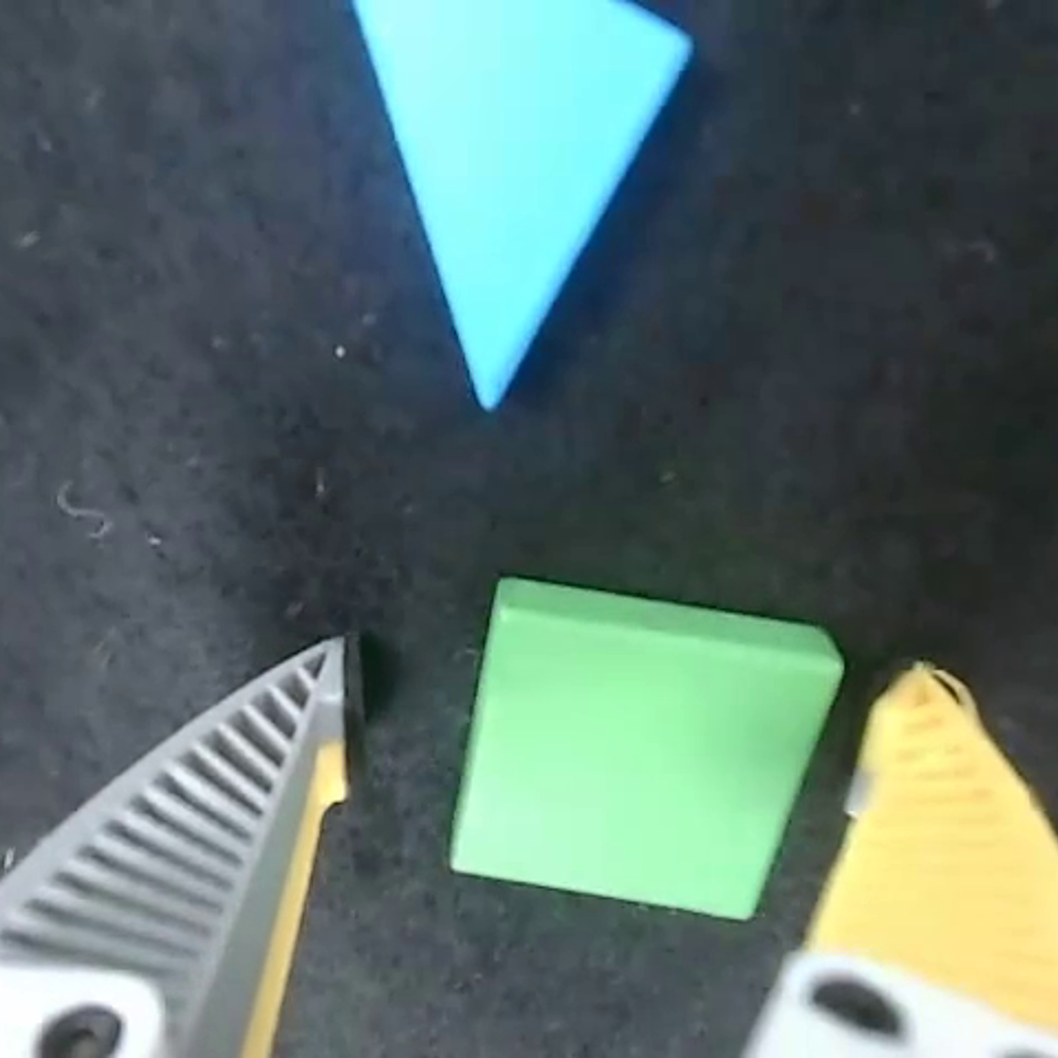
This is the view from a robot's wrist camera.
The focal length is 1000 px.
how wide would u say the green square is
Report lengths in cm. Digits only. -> 3.4
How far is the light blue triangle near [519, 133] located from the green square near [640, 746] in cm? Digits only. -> 6.1
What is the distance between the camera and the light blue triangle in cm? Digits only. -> 8.2
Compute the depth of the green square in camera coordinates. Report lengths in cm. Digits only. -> 10.4
